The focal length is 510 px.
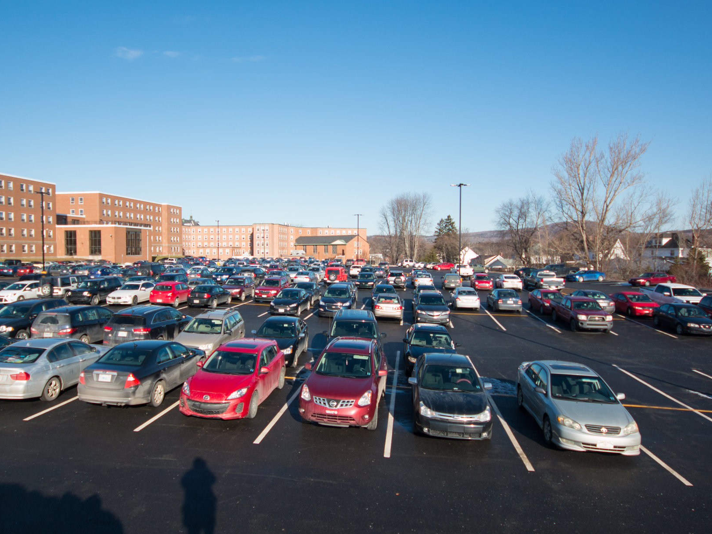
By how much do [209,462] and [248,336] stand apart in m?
11.2

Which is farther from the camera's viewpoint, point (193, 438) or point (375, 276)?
point (375, 276)

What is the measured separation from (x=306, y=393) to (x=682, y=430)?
8.27 m

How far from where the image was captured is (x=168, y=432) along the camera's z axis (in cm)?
1004

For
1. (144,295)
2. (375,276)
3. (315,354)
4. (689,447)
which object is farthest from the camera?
(375,276)

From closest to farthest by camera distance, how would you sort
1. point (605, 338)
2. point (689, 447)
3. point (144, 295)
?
point (689, 447), point (605, 338), point (144, 295)

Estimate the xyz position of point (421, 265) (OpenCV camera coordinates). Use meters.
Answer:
(9.33, -0.21, 75.31)

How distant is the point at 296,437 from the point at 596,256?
5720 centimetres

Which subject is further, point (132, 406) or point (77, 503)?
point (132, 406)

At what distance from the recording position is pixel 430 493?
7.98m

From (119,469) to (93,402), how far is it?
307 centimetres

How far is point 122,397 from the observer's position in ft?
34.9

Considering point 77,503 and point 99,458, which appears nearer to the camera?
point 77,503

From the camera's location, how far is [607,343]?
885 inches

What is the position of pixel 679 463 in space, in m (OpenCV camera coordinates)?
(5.85, 3.59, 9.74)

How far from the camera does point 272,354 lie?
12.4 meters

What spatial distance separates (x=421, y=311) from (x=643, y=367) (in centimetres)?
910

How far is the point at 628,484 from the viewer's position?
8737mm

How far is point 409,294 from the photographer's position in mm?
39471

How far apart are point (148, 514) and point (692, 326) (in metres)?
24.7

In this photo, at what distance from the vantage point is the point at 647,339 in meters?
23.4

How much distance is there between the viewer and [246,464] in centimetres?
865

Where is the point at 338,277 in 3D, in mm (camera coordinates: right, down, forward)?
(-1749, 1014, 47632)
